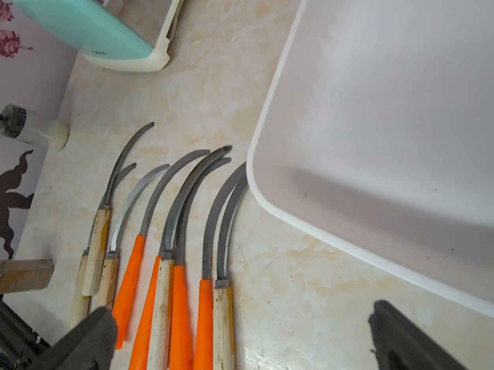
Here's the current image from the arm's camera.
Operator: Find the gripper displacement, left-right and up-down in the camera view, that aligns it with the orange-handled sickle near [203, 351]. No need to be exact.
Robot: Adjust 2 in to the left and 9 in down.
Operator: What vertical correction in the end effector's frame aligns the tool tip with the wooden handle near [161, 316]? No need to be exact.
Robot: The up/down offset of the wooden handle near [161, 316] from the tool axis, in the tool frame, is 9 in down.
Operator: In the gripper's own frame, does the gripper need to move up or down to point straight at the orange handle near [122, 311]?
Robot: In the gripper's frame, the vertical direction toward the orange handle near [122, 311] is down.
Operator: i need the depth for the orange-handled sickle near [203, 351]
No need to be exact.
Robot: 12 in.
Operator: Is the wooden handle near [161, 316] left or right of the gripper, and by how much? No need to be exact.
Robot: Looks like 4 in to the left.
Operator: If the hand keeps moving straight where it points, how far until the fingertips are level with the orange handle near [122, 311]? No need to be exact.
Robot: 8 in in the pointing direction.
